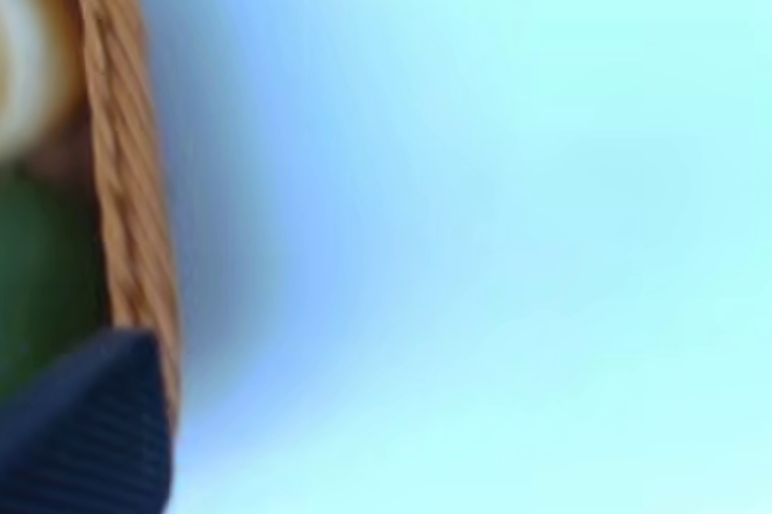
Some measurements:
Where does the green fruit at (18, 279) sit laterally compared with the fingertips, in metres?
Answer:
Left: 0.139 m.
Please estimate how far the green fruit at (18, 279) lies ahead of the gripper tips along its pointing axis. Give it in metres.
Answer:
~0.143 m.
